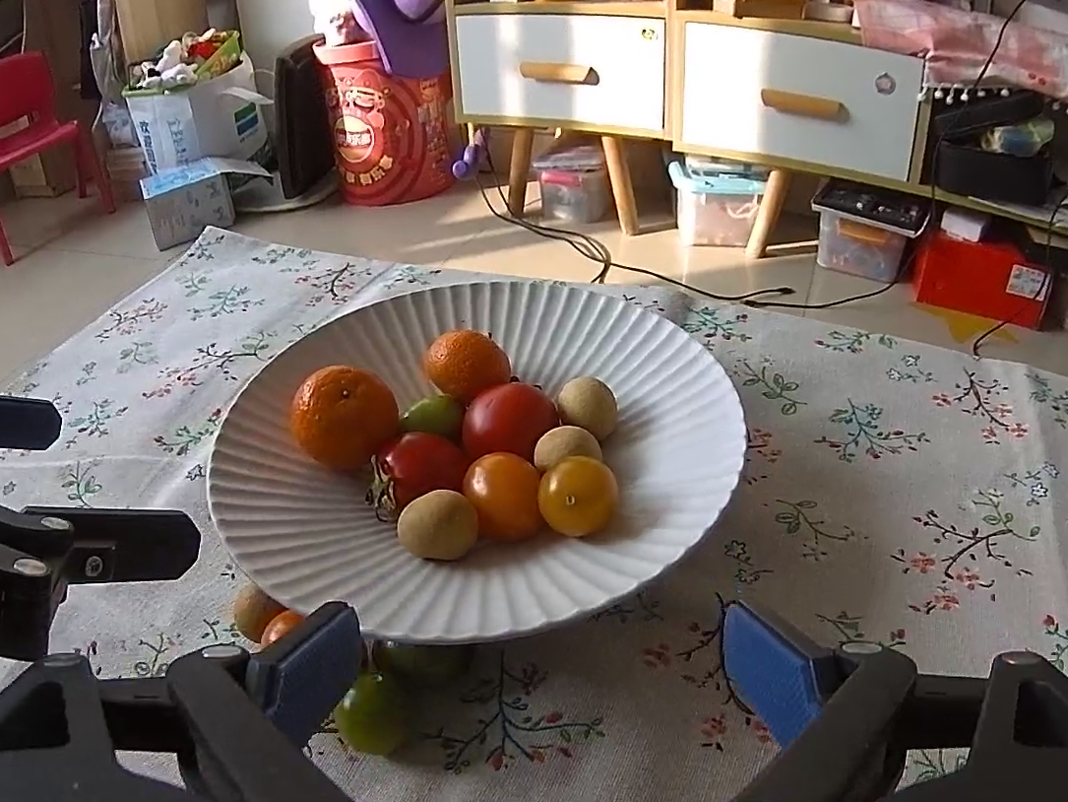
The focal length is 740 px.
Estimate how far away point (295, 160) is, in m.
1.343
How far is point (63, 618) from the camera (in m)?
0.258
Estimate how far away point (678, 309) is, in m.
0.402
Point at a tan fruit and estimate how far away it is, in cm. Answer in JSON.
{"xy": [566, 441], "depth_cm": 27.4}
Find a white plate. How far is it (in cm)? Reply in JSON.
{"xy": [298, 526], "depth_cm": 25.7}
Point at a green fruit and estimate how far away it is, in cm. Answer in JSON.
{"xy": [369, 717], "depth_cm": 20.8}
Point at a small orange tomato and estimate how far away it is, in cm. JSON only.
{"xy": [500, 481], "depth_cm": 26.2}
